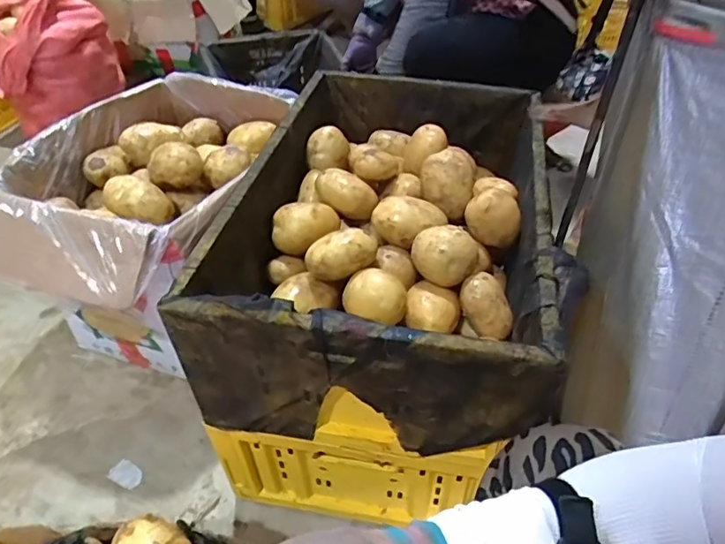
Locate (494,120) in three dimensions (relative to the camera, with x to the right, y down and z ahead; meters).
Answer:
(0.239, -0.274, 0.942)

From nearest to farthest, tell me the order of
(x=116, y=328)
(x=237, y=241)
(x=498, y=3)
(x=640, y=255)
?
1. (x=640, y=255)
2. (x=237, y=241)
3. (x=116, y=328)
4. (x=498, y=3)

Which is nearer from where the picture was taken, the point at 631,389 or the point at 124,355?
the point at 631,389

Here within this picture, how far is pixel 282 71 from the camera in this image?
5.646 ft

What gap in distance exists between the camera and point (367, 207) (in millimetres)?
782

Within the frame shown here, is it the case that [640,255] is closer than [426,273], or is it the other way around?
[640,255]

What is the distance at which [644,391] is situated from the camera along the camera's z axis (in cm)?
56.3

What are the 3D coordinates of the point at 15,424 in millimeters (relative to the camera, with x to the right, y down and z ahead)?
(-604, 266, 951)

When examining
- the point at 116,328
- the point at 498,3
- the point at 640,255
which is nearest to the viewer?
the point at 640,255

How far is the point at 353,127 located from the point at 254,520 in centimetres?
70.3

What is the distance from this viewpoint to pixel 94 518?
837 millimetres

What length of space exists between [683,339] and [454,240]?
280mm

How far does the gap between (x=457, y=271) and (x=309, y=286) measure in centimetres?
19.8

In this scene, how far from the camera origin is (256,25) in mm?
2294

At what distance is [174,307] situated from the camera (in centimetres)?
53.4

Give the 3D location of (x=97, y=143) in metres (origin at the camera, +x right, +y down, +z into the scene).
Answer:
(-0.510, -0.248, 1.045)

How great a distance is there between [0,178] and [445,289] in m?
0.72

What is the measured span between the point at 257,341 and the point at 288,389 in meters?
0.09

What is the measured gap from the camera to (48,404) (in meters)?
0.98

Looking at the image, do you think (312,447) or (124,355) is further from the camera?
(124,355)

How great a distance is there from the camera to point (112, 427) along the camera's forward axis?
3.039 ft

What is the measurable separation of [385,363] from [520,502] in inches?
8.22

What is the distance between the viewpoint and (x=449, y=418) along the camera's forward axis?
57.3 cm
